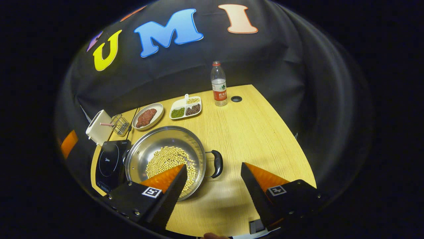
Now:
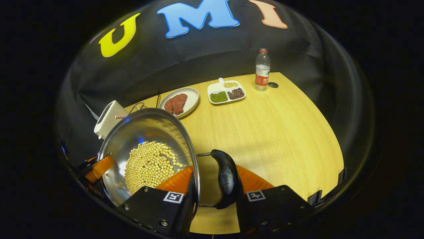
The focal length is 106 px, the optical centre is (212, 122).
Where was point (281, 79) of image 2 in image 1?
[249, 91]
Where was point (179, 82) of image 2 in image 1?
[153, 97]
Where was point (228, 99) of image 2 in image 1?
[184, 115]
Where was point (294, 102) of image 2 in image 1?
[254, 116]
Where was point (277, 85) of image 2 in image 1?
[240, 99]
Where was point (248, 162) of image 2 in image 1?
hidden
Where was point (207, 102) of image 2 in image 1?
[168, 117]
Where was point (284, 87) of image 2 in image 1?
[248, 101]
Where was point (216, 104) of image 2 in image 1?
[173, 119]
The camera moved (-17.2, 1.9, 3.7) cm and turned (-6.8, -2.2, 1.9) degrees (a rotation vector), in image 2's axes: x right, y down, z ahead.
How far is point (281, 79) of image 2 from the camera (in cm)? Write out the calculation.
Same point in image 1: (249, 91)
Lens distortion: too large to triangulate
Depth by eye ≈ 46.1 cm
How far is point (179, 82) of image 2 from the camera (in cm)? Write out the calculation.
Same point in image 1: (153, 97)
Lens distortion: too large to triangulate
Depth by eye ≈ 53.9 cm
